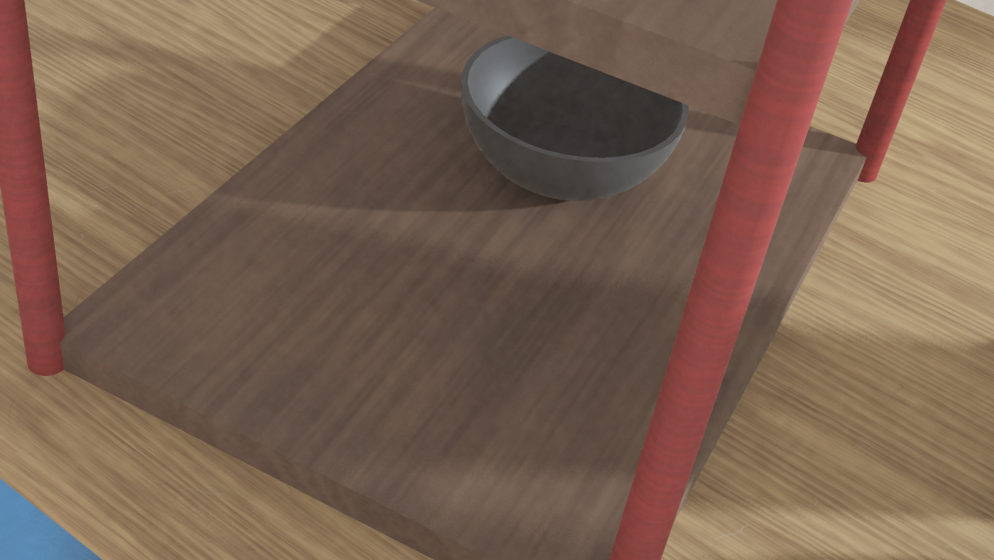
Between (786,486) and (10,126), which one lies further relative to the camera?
(786,486)

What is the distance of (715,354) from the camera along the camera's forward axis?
36.5 cm

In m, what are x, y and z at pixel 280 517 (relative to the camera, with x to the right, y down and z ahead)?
(-0.081, 0.088, 0.498)

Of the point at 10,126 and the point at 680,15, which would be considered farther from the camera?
the point at 10,126

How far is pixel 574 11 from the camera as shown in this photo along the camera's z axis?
332 millimetres

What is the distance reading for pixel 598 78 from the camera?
0.671 meters

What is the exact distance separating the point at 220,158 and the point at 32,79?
0.666 feet

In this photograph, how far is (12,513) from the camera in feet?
4.004

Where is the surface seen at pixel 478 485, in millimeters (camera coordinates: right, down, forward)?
(-7, 76, 501)

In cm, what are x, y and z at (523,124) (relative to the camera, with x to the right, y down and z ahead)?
(1.3, -7.7, 66.7)

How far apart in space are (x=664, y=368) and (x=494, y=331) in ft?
0.238

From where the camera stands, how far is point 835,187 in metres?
0.671

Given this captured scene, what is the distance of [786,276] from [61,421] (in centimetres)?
32.1

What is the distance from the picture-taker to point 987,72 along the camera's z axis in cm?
80.6

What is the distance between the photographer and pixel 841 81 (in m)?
0.777

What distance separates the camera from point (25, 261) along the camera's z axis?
49.4 cm

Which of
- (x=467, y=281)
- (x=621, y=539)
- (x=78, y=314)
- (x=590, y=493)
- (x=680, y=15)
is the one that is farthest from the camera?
(x=467, y=281)

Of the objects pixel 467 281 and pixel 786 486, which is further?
pixel 467 281

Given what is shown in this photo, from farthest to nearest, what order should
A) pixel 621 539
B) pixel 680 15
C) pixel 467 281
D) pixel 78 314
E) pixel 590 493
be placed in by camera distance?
pixel 467 281
pixel 78 314
pixel 590 493
pixel 621 539
pixel 680 15

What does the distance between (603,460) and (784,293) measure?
140mm

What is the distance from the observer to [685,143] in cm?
68.3

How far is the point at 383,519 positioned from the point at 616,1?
235 millimetres

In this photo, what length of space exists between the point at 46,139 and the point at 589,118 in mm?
265
